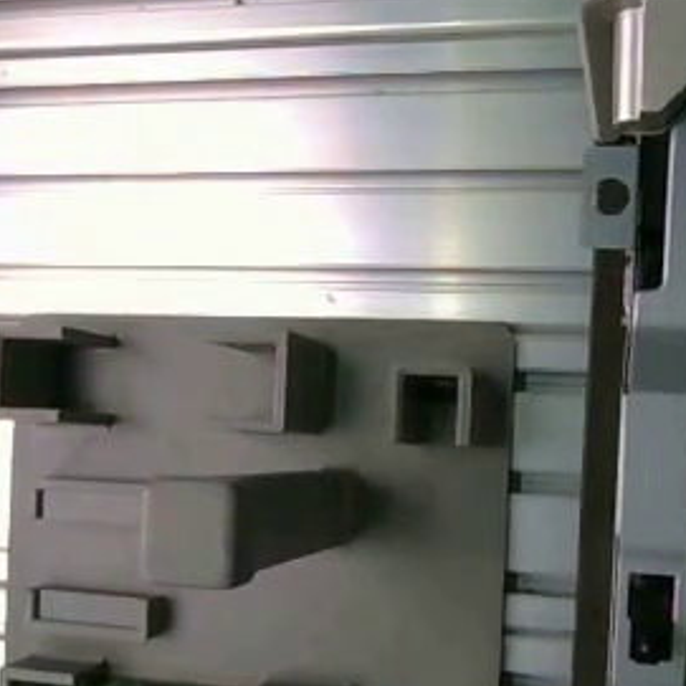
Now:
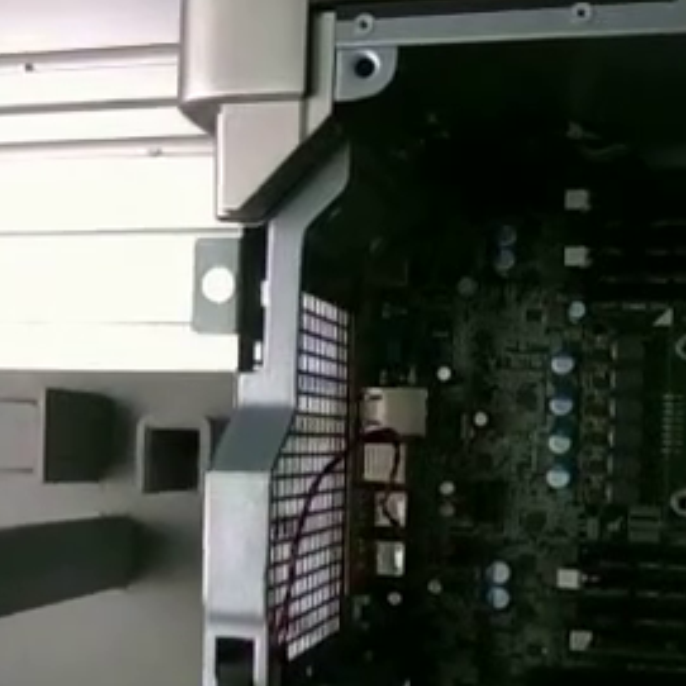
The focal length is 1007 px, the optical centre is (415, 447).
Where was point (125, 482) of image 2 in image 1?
[354, 434]
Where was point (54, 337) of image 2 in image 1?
[269, 283]
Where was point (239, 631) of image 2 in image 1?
[659, 568]
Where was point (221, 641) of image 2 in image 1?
[637, 578]
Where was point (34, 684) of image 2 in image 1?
[244, 646]
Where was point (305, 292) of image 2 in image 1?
out of view
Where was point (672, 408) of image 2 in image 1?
out of view
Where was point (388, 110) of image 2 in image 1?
out of view
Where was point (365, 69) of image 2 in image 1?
out of view
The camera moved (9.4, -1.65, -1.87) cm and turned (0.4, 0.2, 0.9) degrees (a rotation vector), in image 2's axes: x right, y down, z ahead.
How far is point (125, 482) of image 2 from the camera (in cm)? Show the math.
Match in image 1: (354, 434)
Lens distortion: small
With the camera's turn undone = (354, 434) rotated by (-0.4, -0.2, -0.9) degrees = (350, 442)
Parallax in x = 350 - 125 = 225 px
Pixels from centre = 350 - 415 = -65 px
Depth = (focal length · move right - pixels from centre · move ahead) / parallax = (1007 · 9.4 - (-65) · (-1.87)) / 225 = (9465.8 - 121.55) / 225 = 9344.25 / 225 = 41.5 cm
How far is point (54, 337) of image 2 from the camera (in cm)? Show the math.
Match in image 1: (269, 283)
Lens distortion: small
With the camera's turn undone = (269, 283) rotated by (-0.4, -0.2, -0.9) degrees = (263, 292)
Parallax in x = 263 - 54 = 209 px
Pixels from centre = 263 - 415 = -152 px
Depth = (focal length · move right - pixels from centre · move ahead) / parallax = (1007 · 9.4 - (-152) · (-1.87)) / 209 = (9465.8 - 284.24) / 209 = 9181.56 / 209 = 43.9 cm
